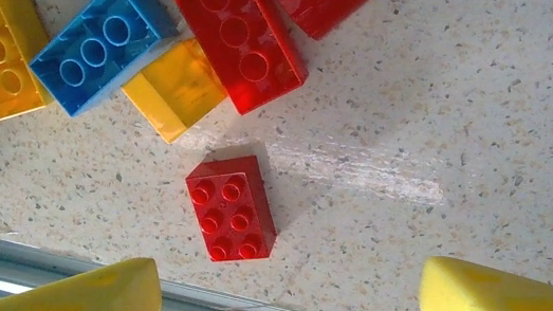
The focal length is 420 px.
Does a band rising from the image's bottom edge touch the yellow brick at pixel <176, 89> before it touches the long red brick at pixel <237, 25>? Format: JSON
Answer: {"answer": "yes"}
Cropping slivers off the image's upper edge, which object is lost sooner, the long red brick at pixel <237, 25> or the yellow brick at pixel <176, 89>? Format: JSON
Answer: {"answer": "the long red brick"}
